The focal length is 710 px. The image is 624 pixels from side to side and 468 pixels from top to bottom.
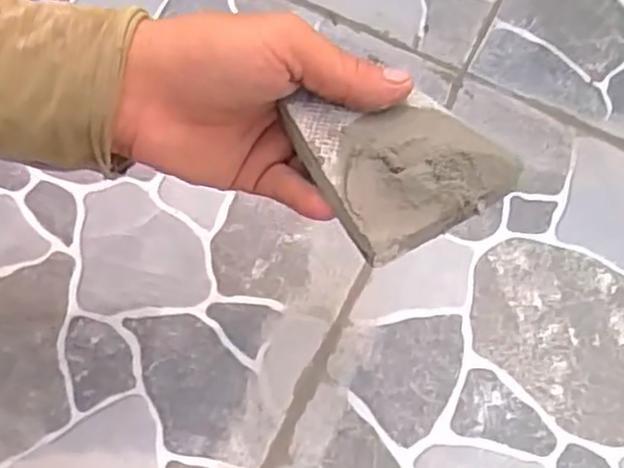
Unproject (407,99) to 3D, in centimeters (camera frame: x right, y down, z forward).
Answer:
(4.6, -6.4, 33.9)

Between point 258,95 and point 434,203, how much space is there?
9.1 cm

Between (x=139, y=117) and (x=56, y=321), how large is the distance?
0.23 m

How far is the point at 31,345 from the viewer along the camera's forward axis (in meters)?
0.49

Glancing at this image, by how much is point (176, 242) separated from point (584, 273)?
0.30 metres

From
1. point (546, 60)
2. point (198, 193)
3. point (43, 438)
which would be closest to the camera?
point (43, 438)

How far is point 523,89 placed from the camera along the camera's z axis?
559mm

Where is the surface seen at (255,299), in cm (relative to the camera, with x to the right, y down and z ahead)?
(-3.9, 4.6, 50.0)

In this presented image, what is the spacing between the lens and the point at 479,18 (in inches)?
22.74

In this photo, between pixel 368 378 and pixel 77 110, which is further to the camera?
pixel 368 378

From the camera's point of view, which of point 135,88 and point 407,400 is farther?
point 407,400

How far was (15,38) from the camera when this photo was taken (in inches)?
12.00

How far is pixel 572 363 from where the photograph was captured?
0.49 m

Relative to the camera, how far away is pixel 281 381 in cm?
48.3

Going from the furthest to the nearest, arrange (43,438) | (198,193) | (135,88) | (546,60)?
(546,60), (198,193), (43,438), (135,88)

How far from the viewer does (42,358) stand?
48.5cm

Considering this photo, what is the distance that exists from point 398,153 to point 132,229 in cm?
26.0

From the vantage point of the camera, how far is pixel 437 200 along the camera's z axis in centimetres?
30.3

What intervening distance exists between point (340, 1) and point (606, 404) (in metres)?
0.37

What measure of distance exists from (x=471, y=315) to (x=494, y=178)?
0.20m

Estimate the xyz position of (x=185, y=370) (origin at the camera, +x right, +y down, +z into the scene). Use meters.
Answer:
(-0.085, 0.092, 0.484)

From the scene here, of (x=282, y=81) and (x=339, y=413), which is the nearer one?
(x=282, y=81)

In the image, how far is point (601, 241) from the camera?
1.698 feet
